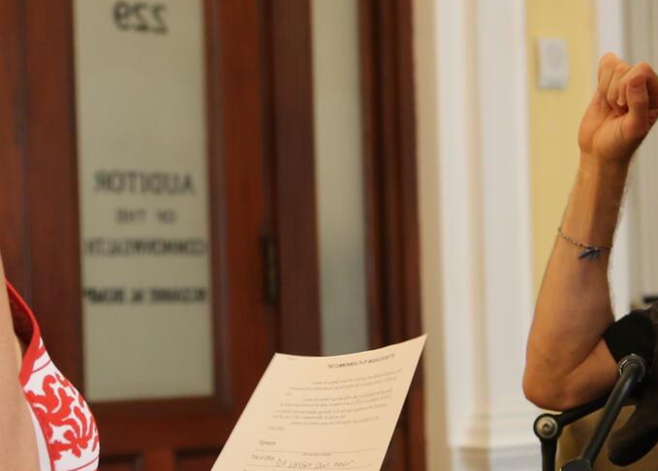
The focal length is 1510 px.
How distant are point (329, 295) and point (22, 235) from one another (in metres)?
0.95

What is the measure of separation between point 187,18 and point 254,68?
232 mm

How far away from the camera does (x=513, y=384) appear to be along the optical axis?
4.40m

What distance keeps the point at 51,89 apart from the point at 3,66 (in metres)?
0.14

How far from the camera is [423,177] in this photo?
14.6 ft

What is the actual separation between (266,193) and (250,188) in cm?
5

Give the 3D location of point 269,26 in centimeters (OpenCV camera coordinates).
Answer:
(-17, -59, 431)

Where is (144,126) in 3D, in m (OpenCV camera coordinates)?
(-0.50, -0.29, 4.12)

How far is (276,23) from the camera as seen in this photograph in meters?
4.30

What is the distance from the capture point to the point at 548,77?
4.53 meters

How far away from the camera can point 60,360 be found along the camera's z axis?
3.90 metres

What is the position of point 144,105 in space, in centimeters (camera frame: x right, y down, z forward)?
(-50, -35, 412)

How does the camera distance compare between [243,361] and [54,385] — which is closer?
[54,385]

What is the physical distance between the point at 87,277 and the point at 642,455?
249cm

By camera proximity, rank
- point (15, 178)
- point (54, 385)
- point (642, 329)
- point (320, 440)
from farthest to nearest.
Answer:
point (15, 178)
point (642, 329)
point (320, 440)
point (54, 385)

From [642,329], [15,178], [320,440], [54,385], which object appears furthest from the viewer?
[15,178]

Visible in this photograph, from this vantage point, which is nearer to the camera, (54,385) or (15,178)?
(54,385)

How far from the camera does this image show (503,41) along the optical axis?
14.6 feet

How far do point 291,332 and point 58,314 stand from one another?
2.26ft

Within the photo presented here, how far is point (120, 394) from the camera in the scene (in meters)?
4.05

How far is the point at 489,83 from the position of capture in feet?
14.5

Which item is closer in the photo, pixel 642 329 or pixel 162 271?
pixel 642 329

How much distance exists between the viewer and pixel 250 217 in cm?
426
